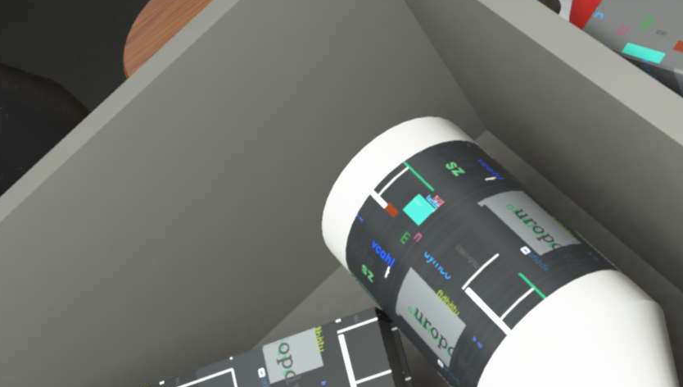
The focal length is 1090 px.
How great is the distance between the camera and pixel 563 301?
0.320 m

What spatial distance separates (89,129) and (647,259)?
24.3 centimetres

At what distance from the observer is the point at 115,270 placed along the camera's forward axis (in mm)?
479

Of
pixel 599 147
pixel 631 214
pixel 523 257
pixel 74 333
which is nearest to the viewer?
pixel 523 257

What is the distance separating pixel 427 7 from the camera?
45.3 centimetres

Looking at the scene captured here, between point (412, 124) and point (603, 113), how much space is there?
6.4cm

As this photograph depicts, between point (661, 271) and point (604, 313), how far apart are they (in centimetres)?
16.8

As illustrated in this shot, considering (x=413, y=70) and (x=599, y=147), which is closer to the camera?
(x=599, y=147)

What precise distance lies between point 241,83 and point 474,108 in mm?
137

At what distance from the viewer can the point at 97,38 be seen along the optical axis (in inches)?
79.51

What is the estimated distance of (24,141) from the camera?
0.484 meters

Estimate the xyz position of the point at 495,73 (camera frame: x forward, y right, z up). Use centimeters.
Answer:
(44.2, 6.2, 4.8)

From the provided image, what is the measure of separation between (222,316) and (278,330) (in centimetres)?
3.6

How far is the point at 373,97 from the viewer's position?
1.654ft

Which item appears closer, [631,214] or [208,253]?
[631,214]

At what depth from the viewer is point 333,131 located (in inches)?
19.78

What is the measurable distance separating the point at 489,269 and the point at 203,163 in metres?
0.177

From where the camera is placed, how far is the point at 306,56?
469mm

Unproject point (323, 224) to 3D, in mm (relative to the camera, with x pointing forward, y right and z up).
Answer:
(384, -6, -11)

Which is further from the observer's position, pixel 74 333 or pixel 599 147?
pixel 74 333

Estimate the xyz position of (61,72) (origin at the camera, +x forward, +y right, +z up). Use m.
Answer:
(2.018, -0.517, 0.223)

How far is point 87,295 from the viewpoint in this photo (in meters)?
0.478

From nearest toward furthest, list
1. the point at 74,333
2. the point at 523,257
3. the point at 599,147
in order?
the point at 523,257 < the point at 599,147 < the point at 74,333
